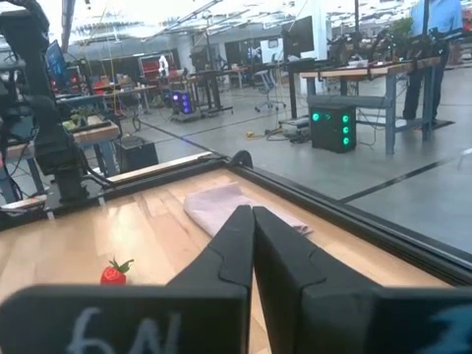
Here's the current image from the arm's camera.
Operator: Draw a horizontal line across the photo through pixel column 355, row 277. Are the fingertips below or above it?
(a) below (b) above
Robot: (b) above
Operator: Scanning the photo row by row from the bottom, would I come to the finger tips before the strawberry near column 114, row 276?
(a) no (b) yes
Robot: (a) no
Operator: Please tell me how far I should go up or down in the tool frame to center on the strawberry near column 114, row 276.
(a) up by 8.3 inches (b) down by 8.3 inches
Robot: (b) down by 8.3 inches
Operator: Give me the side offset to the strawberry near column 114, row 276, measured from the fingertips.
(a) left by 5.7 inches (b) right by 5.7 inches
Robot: (a) left by 5.7 inches
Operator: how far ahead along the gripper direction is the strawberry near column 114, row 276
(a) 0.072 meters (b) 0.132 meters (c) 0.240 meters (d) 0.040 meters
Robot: (c) 0.240 meters
